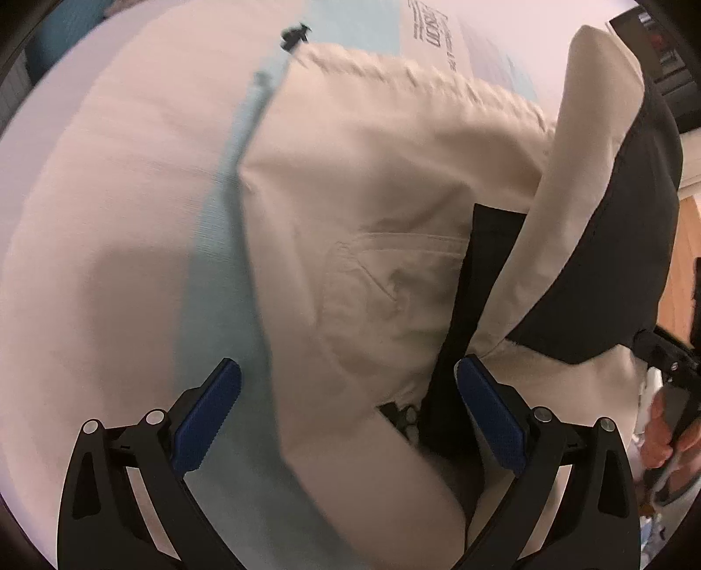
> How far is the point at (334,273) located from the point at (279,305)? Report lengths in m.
0.031 m
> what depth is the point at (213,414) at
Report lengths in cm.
8.8 cm
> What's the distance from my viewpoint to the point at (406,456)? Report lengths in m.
0.111 m
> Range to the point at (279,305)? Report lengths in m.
0.122 m
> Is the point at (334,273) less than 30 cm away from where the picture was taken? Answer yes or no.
Yes
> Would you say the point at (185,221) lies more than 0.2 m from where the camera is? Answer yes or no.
No
